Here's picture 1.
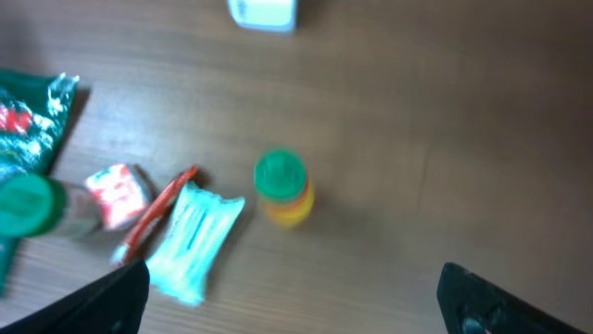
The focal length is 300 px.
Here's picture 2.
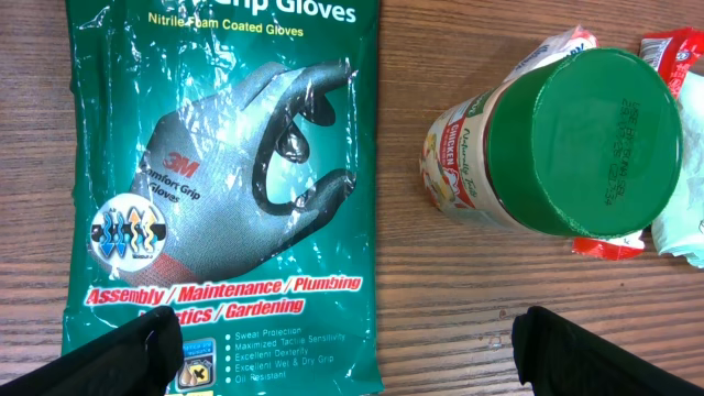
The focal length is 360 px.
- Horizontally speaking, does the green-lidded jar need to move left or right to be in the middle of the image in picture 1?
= right
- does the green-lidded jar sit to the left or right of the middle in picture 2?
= right
